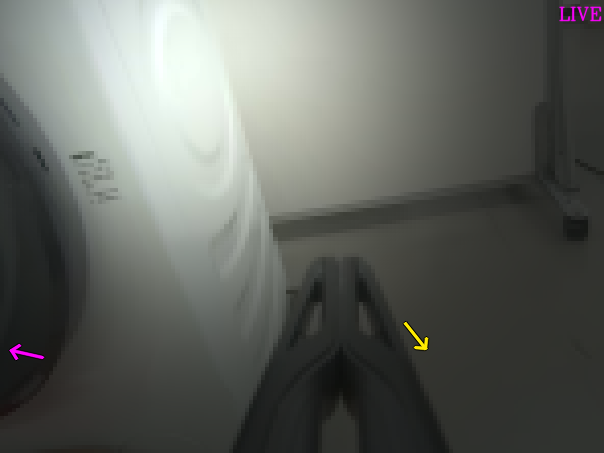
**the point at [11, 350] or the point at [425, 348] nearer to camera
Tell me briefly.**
The point at [11, 350], by the look of it.

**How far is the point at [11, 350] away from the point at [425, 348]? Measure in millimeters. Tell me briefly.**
They're about 588 millimeters apart.

